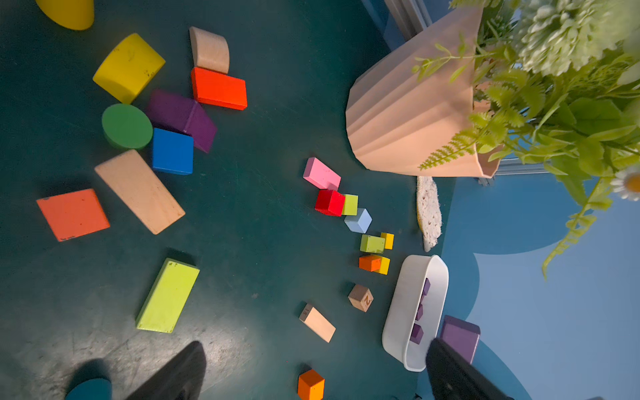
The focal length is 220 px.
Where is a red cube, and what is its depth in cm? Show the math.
Location: (330, 204)
Edges: (317, 199), (343, 205)
Size in the image = sqrt((343 - 317)**2 + (205 - 199)**2) = 27 px
Real size ~ 3.9 cm
Depth = focal length * real size / size in the image = 220 * 3.9 / 27 = 31.8 cm
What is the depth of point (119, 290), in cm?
19.5
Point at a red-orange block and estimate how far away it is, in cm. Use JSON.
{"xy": [74, 214], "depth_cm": 16.3}
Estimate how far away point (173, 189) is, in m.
0.216
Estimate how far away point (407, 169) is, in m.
0.335
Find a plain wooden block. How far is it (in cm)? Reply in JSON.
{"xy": [125, 172], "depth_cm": 16.9}
